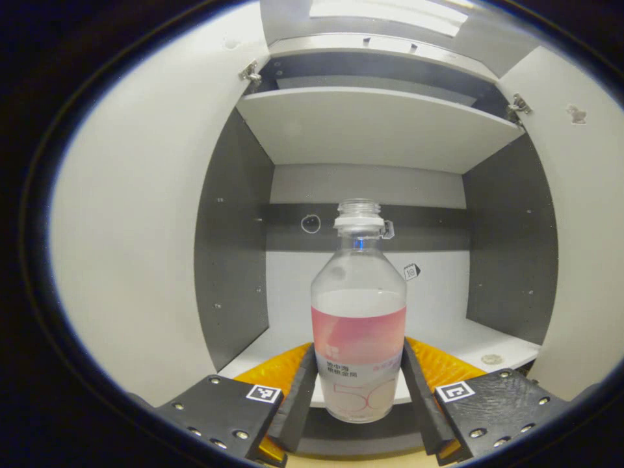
In camera coordinates, point (422, 188) has a depth of 43.4 centimeters.
Point (409, 192) lies at a distance from point (385, 186) of about 6.0 centimeters.
Of point (253, 305) and point (385, 186), nearest the camera position is point (253, 305).
A string stretched from point (422, 188) to point (283, 278) would measure 39.9 centimeters.
From the viewpoint of this photo, point (283, 278) is 44.0 centimeters away.
